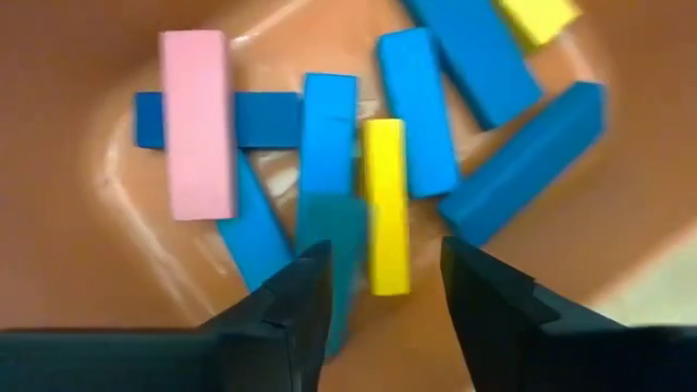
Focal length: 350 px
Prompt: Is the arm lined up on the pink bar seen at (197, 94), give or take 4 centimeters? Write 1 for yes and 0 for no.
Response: 0

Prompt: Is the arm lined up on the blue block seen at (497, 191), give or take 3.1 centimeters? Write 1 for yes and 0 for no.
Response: 0

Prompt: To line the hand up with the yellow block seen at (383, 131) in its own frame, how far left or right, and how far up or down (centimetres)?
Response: 0.3 to the right and 3.2 up

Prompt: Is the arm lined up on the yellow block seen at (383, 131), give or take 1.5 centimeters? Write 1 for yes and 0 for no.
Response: 0

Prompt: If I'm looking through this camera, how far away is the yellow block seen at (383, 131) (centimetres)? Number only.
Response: 14.6

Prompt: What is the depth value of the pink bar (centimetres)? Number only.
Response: 13.7

